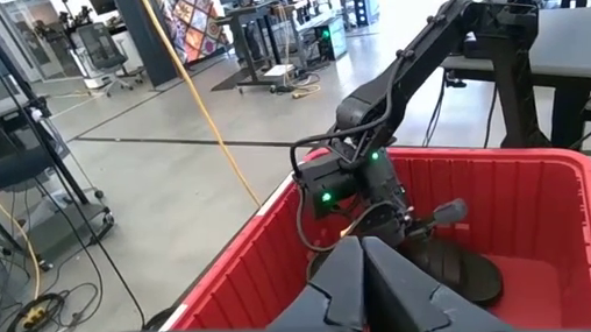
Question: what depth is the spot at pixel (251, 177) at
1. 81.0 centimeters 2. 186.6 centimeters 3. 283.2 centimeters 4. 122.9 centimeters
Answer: 3. 283.2 centimeters

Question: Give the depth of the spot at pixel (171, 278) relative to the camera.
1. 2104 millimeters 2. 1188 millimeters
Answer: 1. 2104 millimeters

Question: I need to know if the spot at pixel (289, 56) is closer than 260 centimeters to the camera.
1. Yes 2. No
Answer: 2. No

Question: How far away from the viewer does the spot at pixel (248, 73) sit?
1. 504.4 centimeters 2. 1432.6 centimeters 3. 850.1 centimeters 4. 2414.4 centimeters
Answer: 1. 504.4 centimeters

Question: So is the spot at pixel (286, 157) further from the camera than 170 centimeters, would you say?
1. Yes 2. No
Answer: 1. Yes

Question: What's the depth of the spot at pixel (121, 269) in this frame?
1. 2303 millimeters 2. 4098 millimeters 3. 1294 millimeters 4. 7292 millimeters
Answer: 1. 2303 millimeters

